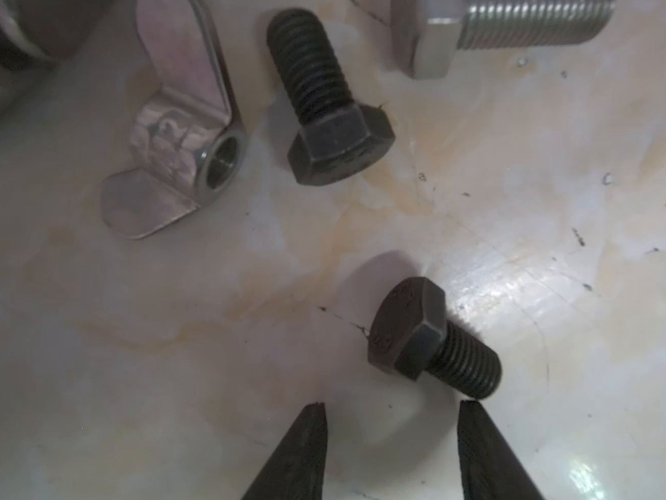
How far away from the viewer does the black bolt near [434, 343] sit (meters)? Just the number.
0.073

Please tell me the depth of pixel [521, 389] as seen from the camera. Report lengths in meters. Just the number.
0.096

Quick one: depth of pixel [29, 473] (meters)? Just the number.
0.108

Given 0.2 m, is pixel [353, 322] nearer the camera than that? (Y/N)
Y

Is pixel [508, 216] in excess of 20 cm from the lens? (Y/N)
N

